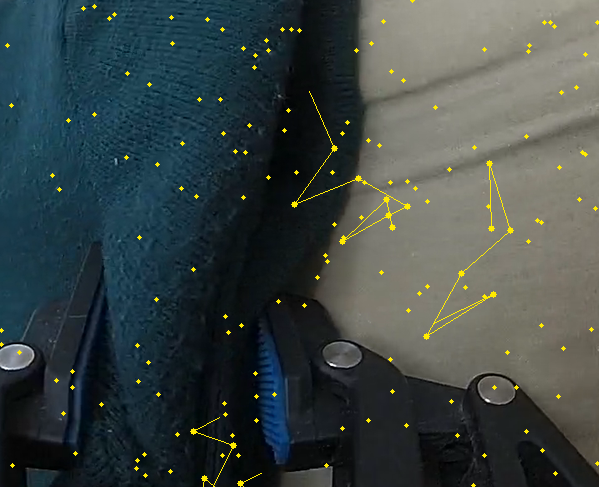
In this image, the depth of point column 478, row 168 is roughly 3.1 in.
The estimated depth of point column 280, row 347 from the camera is 3.4 in.
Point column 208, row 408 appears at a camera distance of 3.4 in.
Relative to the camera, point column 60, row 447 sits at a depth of 2.6 in.
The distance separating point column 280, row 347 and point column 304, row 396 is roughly 0.4 in.
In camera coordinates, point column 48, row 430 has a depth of 2.6 in.
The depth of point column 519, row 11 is 2.9 in.
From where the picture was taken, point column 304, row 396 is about 3.1 in away.
